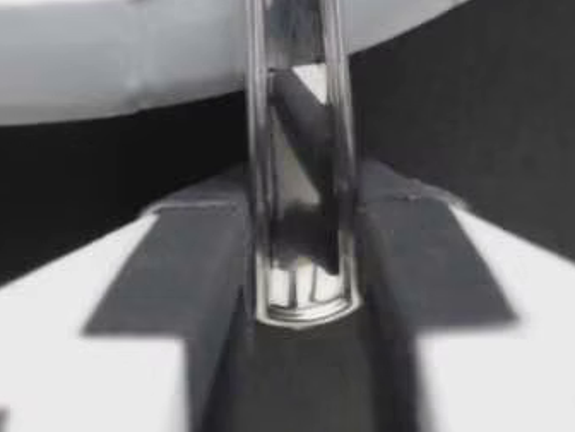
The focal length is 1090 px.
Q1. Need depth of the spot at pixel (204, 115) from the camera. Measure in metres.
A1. 0.167

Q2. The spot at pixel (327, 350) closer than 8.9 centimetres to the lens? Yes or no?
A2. no

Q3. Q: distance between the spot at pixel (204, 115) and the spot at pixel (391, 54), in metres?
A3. 0.030

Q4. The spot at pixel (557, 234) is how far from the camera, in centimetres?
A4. 18.2

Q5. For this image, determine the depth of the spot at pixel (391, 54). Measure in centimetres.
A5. 16.6

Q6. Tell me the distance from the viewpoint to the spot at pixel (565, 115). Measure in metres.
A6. 0.176

